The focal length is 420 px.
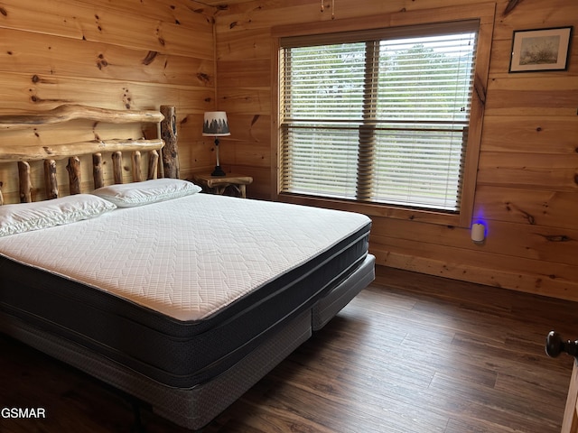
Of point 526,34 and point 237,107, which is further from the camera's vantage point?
point 237,107

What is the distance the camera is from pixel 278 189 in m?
4.22

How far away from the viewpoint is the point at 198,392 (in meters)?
1.51

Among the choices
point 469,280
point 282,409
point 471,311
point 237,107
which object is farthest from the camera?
point 237,107

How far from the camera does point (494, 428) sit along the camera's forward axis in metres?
1.79

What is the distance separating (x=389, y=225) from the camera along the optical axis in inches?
145

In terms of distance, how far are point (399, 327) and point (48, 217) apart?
2245mm

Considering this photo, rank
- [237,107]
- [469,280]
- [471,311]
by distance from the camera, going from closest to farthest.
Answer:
[471,311]
[469,280]
[237,107]

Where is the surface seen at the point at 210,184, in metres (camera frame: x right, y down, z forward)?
(-0.72, -0.30, 3.85)

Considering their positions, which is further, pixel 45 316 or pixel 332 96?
pixel 332 96

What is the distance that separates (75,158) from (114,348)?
190 centimetres

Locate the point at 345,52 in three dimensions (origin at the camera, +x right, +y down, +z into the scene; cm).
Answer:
(49, -143, 363)

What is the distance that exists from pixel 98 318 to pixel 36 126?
1.84 m

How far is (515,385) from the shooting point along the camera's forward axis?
6.82 ft

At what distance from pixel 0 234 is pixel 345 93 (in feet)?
9.12

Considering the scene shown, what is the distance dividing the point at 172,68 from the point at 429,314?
3.07m

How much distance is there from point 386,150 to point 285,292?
6.83 feet

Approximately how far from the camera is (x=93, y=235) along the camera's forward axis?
7.63 ft

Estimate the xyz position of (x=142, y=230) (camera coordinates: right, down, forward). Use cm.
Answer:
(-86, 8, 245)

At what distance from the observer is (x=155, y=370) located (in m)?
1.55

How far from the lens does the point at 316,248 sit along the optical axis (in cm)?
219

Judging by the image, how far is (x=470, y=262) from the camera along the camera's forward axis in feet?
11.1
